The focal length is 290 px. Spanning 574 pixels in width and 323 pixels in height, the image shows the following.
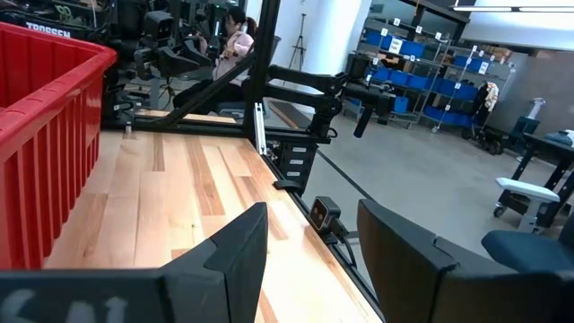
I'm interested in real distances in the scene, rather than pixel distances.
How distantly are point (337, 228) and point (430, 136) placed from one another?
6.117m

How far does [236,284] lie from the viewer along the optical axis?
0.213 ft

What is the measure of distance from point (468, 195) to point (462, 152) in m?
2.111

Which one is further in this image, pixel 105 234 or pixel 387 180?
pixel 387 180

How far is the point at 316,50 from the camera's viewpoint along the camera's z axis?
4761 millimetres

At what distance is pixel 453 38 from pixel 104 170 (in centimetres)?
674.4

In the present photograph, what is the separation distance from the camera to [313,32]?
470.7 centimetres

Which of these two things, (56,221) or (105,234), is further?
(105,234)

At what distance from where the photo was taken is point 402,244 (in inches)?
2.83

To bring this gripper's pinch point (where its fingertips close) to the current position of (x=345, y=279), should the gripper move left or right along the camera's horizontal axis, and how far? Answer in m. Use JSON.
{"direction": "right", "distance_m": 0.072}

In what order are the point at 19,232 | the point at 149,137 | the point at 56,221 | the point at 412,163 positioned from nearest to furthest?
1. the point at 19,232
2. the point at 56,221
3. the point at 149,137
4. the point at 412,163

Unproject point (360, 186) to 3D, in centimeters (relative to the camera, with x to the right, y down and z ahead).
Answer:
(73.1, 22.7, 298.0)

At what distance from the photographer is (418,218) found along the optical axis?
263.0 centimetres

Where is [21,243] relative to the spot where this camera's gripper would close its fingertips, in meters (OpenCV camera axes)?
(-0.230, 0.046, 0.127)

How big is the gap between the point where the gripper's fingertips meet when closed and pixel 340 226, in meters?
0.381

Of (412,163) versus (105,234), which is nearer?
(105,234)

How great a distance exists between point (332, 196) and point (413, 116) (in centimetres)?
431.4

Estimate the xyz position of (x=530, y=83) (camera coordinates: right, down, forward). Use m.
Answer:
(4.485, -1.487, 5.320)

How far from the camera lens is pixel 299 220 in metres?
0.528

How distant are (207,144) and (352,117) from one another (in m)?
5.083

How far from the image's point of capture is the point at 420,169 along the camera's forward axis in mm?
3933

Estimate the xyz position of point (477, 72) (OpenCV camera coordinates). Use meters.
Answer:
(3.733, -1.816, 5.678)

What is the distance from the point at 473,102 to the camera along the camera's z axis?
19.565 feet

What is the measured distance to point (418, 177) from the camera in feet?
11.883

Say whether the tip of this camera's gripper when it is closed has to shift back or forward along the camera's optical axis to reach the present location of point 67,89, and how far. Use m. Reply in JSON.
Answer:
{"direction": "forward", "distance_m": 0.160}

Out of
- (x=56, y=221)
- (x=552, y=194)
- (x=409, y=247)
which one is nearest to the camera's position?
(x=409, y=247)

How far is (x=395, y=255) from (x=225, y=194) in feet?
1.640
